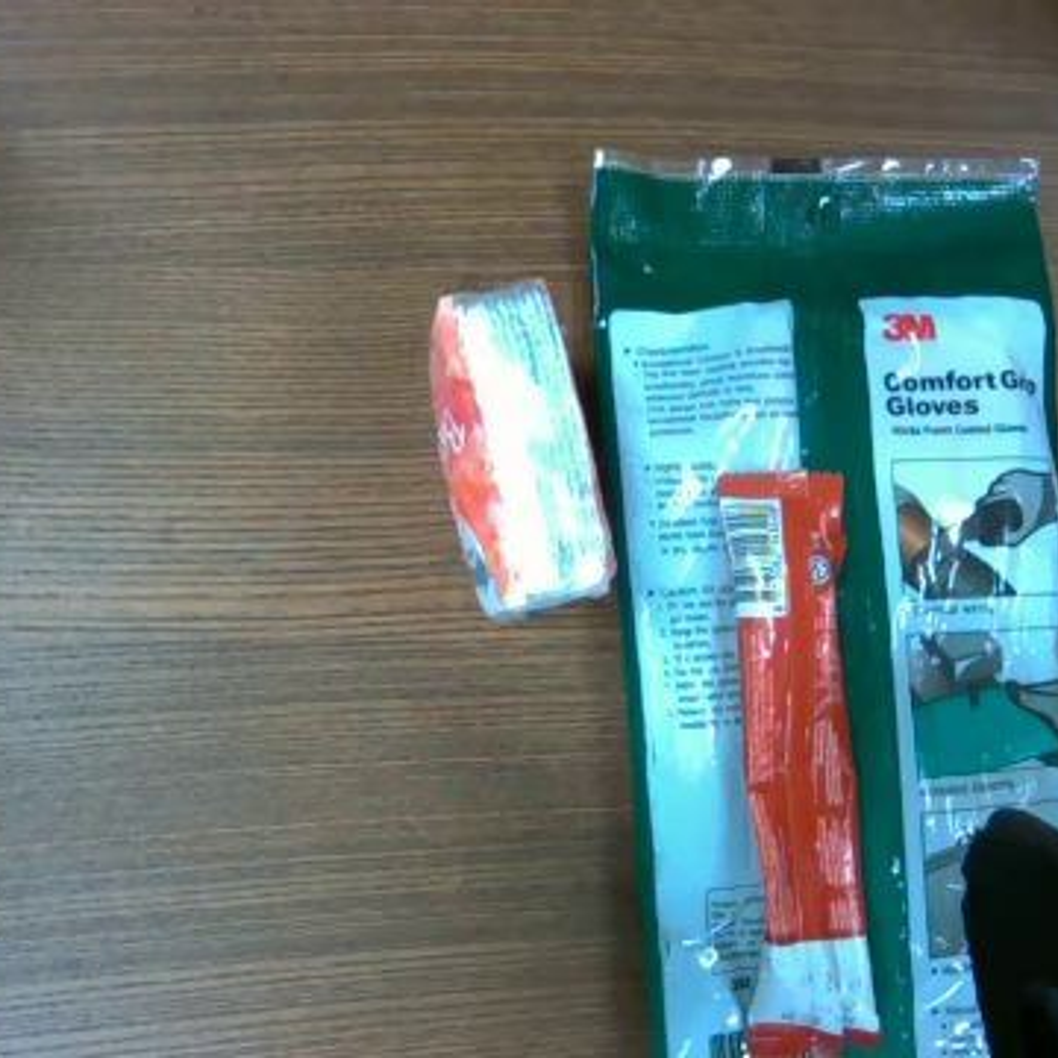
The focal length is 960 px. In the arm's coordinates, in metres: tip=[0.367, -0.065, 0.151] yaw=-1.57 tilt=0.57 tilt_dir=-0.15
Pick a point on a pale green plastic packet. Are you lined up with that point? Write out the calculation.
Pale green plastic packet: at (824, 336)
Where the gripper would land: (415, 723)
Gap right in the image ≈ 0.110 m
Gap up in the image ≈ 0.107 m
Image right, in the arm's axes = (cos(yaw), sin(yaw)) = (cos(-1.57), sin(-1.57)) = (0.001, -1.000)
Image up, in the arm's axes = (-sin(yaw), cos(yaw)) = (1.000, 0.001)
Move = gap right * image right + gap up * image up = 0.110 * (0.001, -1.000) + 0.107 * (1.000, 0.001) = (0.107, -0.110) m
Target = tip + move = (0.367, -0.065) + (0.107, -0.110) = (0.474, -0.175) m
Distance to move = sqrt(0.107^2 + (-0.110)^2) = 0.153 m
Lined up (within 0.02 m)? 0.153 >= 0.02, so no
